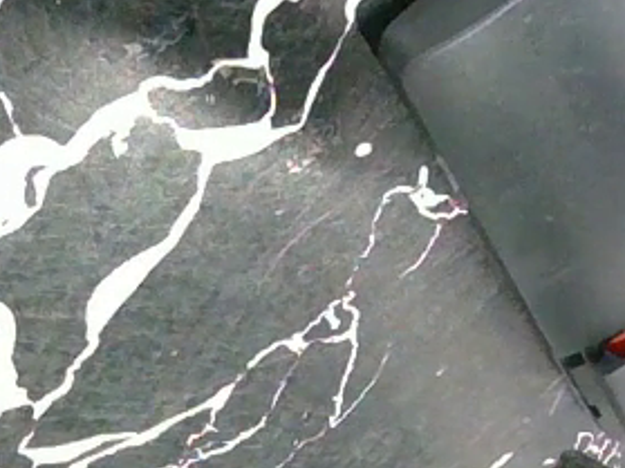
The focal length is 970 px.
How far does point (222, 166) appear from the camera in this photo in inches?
6.15

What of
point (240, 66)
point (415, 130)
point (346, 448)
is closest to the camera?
point (240, 66)

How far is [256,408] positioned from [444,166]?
0.065 metres

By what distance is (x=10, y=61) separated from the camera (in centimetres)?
13.1

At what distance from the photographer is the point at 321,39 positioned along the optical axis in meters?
0.148

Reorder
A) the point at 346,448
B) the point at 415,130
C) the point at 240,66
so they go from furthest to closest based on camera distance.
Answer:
the point at 346,448 > the point at 415,130 > the point at 240,66

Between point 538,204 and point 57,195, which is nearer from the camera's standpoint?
point 57,195

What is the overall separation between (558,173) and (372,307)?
0.150ft

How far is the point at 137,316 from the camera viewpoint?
0.170 metres

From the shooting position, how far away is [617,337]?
208 mm

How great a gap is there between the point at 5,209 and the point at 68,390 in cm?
4.4

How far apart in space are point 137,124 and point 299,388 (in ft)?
0.253

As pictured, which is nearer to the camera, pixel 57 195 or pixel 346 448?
pixel 57 195

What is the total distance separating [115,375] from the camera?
0.581ft

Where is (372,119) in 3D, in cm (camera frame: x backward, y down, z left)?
(-16.2, -1.8, -1.0)

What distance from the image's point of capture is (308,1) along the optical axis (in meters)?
0.143

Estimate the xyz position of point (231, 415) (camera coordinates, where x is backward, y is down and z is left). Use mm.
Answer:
(-198, 38, 17)

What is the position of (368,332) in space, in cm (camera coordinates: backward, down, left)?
(-19.7, 2.0, -1.1)

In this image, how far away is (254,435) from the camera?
0.205 metres

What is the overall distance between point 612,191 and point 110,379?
9.7 cm

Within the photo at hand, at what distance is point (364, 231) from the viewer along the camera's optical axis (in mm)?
177

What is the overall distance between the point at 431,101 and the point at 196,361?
6.7 cm

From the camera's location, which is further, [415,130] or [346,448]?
[346,448]
